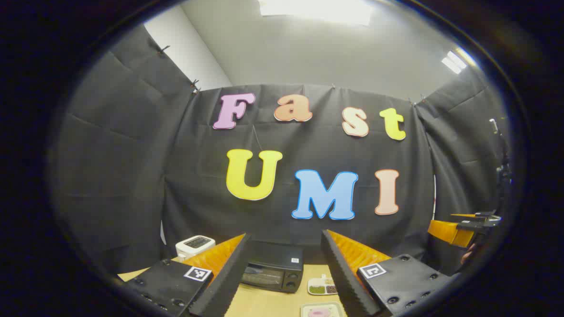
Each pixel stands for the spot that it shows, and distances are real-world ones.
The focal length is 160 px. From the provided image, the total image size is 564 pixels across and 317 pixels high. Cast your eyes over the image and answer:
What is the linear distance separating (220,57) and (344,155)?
2.746m

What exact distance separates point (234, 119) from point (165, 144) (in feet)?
1.936

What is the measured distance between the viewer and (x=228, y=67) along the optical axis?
7.402 ft

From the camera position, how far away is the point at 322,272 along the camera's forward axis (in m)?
0.606

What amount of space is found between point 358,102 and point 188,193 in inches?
58.49

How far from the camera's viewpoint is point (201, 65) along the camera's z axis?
1.679 meters

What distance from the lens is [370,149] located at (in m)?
0.905

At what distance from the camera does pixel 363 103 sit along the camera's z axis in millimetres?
1022

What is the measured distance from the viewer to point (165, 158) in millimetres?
928

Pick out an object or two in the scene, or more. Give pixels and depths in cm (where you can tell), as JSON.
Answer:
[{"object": "black electric oven", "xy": [274, 271], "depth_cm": 44.7}, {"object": "wooden table", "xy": [272, 305]}]

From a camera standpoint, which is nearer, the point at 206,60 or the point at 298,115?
the point at 298,115

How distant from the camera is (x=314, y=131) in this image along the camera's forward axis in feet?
3.217

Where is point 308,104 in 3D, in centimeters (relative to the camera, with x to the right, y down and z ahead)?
(18.9, -44.2, 103.6)

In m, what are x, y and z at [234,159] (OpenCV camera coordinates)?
(-0.301, 0.005, 0.940)

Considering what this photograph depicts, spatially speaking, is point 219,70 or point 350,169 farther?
point 219,70

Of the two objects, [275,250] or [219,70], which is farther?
[219,70]

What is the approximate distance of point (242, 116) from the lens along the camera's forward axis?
105.6cm

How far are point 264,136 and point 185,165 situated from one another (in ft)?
2.057
